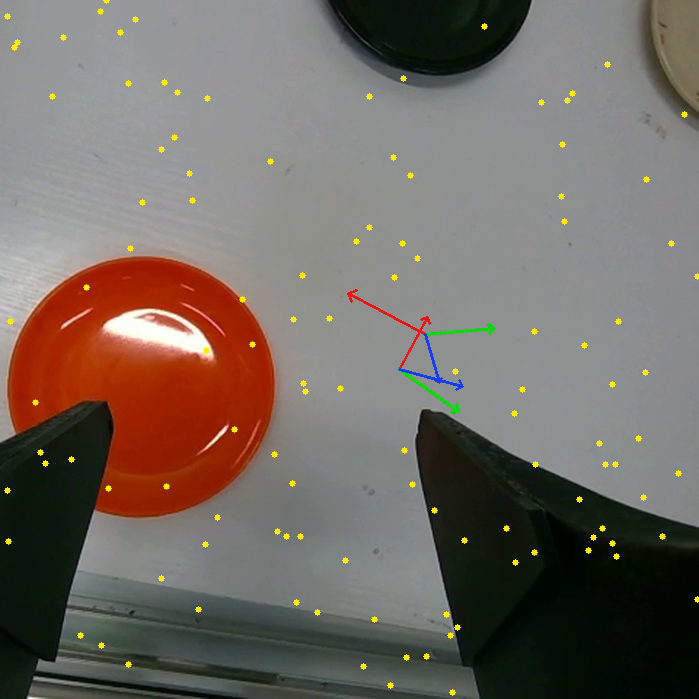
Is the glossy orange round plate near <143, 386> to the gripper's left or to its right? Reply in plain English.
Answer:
From what I can see, left.
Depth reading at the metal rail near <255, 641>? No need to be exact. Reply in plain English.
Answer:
Roughly 14 in from the viewpoint.
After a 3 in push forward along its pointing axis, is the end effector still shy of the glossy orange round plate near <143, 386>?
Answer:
Yes
